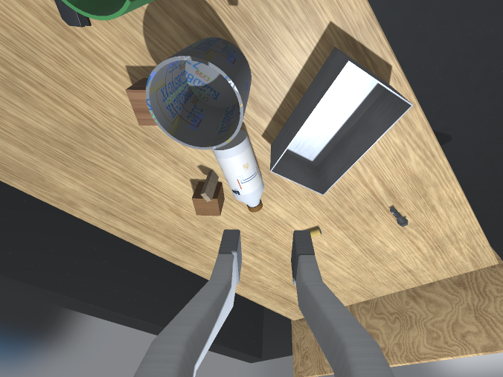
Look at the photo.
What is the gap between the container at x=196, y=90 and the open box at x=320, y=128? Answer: 2.9 in.
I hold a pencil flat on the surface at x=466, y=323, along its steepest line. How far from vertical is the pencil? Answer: 0°.
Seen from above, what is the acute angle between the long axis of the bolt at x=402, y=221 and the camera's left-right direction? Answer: 45°.
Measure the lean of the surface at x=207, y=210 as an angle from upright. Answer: 90°.
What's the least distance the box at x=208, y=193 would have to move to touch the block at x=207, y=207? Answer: 0.4 in.
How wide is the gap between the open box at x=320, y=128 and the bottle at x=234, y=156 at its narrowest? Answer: 1.1 in.
